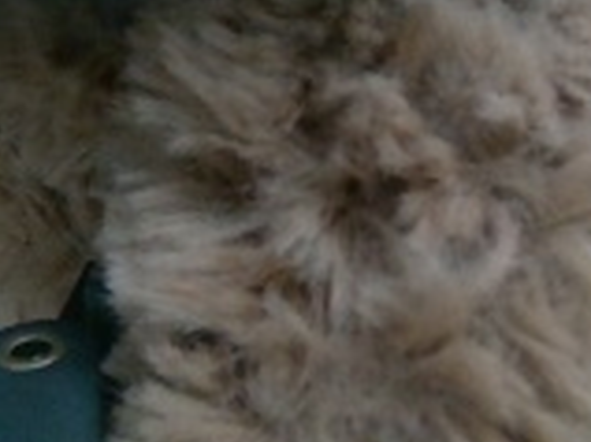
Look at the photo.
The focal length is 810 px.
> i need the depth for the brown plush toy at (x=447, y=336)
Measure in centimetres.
I'd estimate 6.4 cm.
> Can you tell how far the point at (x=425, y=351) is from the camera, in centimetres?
Looks like 6.4 cm.
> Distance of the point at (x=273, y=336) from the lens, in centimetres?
Roughly 6.7 cm from the viewpoint.
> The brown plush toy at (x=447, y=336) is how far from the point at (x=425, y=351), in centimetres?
Approximately 0.2 cm.
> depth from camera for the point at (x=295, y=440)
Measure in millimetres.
About 64 mm from the camera.
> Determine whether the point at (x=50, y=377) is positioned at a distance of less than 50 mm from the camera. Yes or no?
No
